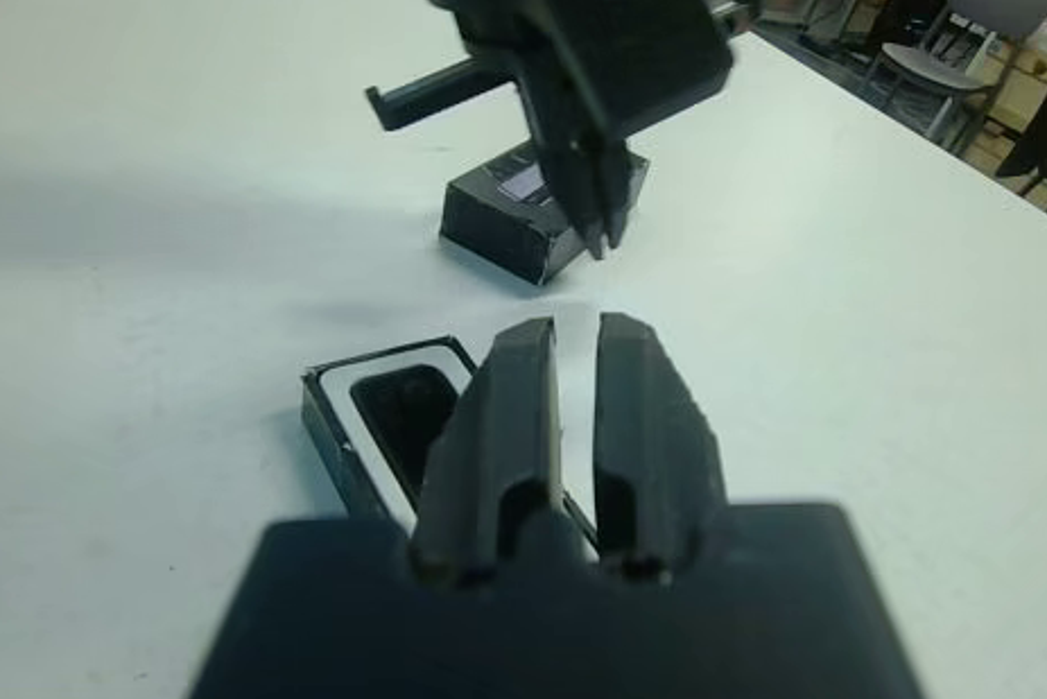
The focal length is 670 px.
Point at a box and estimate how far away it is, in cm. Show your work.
Position in the image: (500, 213)
Edges: (475, 167), (535, 284)
Apparent size = √((535 − 475)² + (284 − 167)²) = 131 px
Real size ≈ 5.8 cm
Depth = focal length × real size / apparent size = 670 × 5.8 / 131 = 29.7 cm
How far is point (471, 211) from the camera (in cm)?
28.4
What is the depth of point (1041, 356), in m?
0.369
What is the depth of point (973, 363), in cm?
34.3
